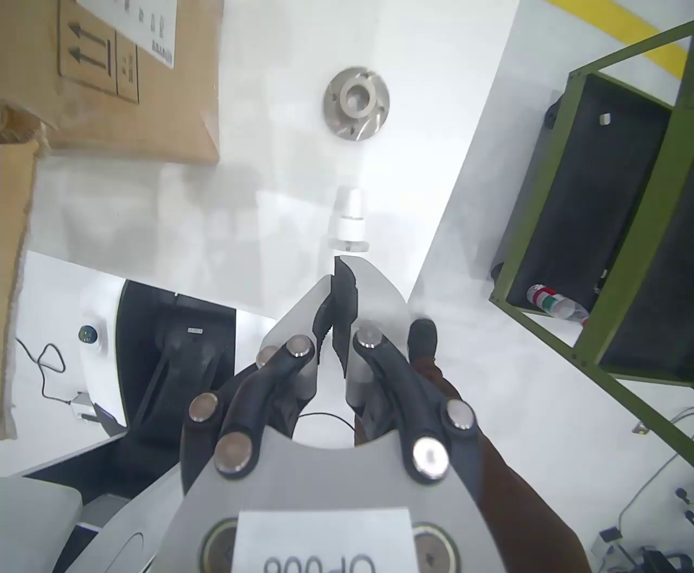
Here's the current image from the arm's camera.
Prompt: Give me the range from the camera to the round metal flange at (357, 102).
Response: 8.3 inches.

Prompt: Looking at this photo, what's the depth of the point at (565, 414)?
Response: 42.9 inches.

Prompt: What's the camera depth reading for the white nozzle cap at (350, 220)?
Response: 9.1 inches.

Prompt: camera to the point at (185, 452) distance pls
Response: 2.4 inches.

